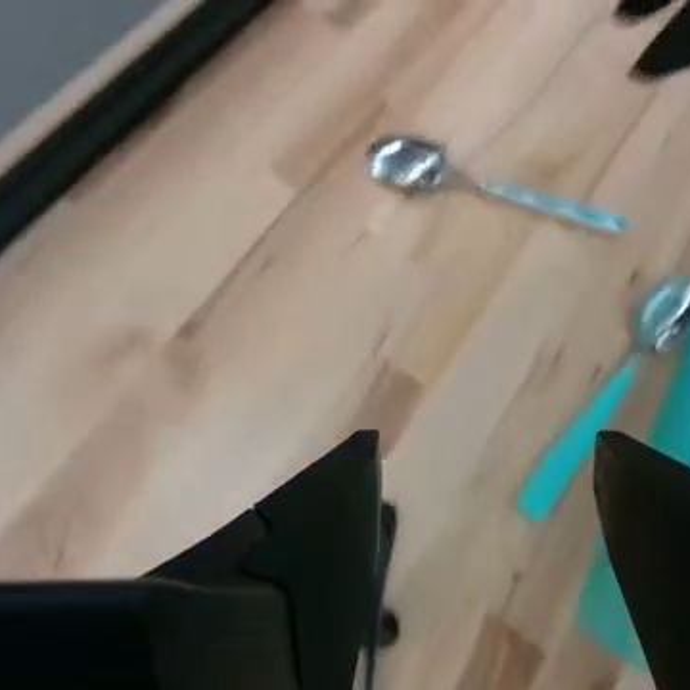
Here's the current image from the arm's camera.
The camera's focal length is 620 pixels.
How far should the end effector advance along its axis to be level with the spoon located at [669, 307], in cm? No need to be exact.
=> About 28 centimeters
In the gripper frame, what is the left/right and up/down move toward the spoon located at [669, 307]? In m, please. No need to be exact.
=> Right by 0.14 meters, down by 0.05 meters
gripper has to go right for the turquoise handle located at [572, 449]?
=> Yep
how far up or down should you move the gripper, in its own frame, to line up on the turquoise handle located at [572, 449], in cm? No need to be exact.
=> Down by 12 centimeters
